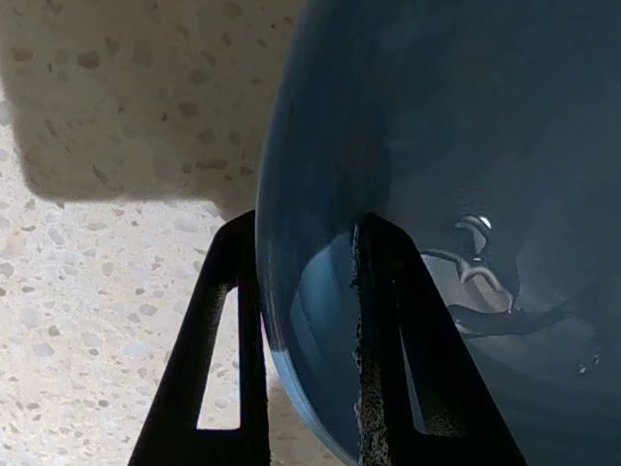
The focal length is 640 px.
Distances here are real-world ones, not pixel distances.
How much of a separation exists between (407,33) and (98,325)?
0.301 feet

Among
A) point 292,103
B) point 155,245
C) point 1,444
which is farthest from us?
point 1,444

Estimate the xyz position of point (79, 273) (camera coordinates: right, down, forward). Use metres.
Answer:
(-0.050, 0.009, 0.134)

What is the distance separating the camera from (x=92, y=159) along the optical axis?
11.8 cm

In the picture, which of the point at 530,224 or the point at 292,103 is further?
the point at 530,224

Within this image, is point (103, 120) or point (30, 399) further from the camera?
point (30, 399)

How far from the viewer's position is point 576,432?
171 mm

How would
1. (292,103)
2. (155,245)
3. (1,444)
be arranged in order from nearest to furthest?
(292,103) → (155,245) → (1,444)

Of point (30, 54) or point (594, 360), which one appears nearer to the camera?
point (30, 54)

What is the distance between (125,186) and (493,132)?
0.226ft

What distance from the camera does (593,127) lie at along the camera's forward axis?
122mm

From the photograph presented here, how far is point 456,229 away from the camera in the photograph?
0.132 m

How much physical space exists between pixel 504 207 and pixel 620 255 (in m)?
0.030

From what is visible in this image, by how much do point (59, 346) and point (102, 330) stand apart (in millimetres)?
12

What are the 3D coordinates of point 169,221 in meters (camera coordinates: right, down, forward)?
(-0.029, -0.003, 0.129)

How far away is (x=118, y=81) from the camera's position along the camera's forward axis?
109 mm

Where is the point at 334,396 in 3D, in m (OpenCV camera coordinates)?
(0.005, 0.034, 0.133)

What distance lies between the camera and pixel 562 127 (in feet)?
0.397

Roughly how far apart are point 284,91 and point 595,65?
0.053 m

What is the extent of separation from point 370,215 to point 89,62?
57 millimetres

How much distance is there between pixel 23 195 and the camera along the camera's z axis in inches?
4.75

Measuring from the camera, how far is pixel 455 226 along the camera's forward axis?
5.17 inches

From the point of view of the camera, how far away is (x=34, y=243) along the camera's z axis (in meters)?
0.128
